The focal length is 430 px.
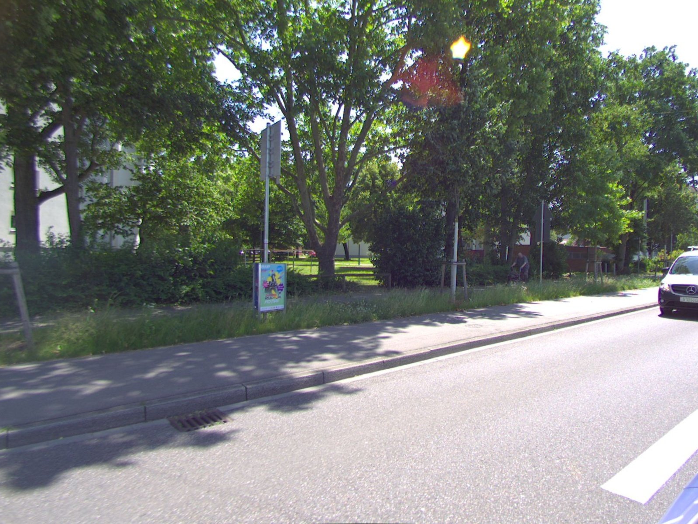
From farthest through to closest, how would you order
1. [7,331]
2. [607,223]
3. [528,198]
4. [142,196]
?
[142,196] → [528,198] → [607,223] → [7,331]

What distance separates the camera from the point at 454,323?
29.0ft

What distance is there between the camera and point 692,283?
1078 cm

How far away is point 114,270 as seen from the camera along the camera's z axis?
1030cm

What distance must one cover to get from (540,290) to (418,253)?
4676 millimetres

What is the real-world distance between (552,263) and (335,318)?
21559 mm

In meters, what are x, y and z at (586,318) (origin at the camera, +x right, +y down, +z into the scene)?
(5.62, 1.27, 10.04)

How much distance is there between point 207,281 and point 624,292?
15151mm

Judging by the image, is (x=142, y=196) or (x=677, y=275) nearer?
(x=677, y=275)

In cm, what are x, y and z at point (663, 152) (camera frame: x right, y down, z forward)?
(2292, -771, 3066)

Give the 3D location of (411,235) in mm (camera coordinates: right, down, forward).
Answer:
(2416, -980, 16489)

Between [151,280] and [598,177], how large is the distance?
18126mm

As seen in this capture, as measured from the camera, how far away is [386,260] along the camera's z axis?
59.6 ft

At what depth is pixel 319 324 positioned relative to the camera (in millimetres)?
8394

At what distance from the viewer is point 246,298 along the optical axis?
907 centimetres

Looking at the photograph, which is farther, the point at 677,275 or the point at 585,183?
the point at 585,183

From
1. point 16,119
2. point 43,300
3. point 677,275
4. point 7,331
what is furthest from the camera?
point 677,275

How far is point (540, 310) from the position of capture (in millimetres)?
10884

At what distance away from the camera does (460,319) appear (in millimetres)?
9340

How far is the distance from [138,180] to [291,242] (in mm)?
23370

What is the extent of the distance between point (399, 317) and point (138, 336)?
17.0 feet

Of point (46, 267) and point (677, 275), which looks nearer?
point (46, 267)

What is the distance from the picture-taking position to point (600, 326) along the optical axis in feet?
30.3
